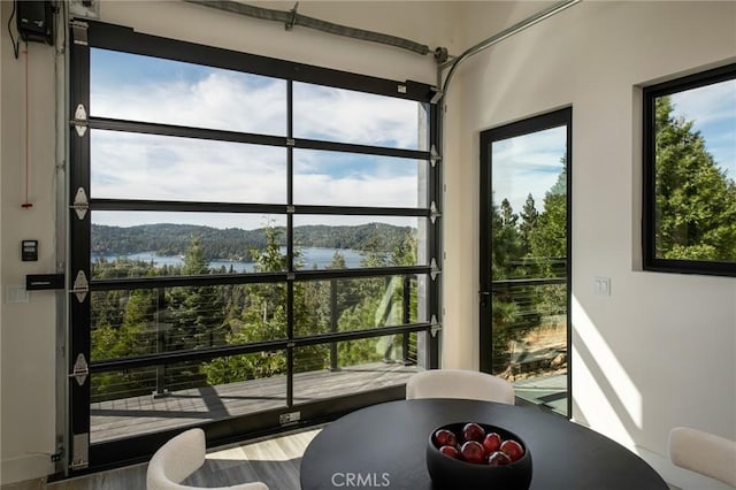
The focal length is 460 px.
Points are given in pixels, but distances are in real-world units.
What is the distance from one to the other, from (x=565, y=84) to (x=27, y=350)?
13.0ft

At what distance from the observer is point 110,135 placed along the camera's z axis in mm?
2977

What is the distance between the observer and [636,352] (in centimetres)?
287

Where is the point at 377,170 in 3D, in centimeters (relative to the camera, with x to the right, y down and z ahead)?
(8, -64, 399)

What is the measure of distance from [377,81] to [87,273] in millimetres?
2616

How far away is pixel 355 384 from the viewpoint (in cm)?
391

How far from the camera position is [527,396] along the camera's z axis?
150 inches

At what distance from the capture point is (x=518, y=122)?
3.87 metres

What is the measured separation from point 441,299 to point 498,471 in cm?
305

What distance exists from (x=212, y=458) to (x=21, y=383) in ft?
4.04

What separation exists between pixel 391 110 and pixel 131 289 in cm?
251

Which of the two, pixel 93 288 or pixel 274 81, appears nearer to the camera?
pixel 93 288

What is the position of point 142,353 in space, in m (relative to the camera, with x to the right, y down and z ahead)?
(-1.50, 0.72, 3.08)

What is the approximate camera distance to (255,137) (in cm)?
341

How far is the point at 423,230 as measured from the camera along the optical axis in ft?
14.0

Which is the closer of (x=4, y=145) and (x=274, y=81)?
(x=4, y=145)

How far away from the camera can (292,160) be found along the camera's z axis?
3543 millimetres

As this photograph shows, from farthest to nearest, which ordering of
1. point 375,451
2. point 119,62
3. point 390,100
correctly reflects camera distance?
point 390,100
point 119,62
point 375,451

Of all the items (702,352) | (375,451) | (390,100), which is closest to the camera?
(375,451)

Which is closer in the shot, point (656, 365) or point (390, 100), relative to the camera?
point (656, 365)

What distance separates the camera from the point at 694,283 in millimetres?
2564

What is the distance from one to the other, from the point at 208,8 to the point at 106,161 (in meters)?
1.29

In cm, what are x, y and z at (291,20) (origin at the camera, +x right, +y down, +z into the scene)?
(-57, -167, 344)
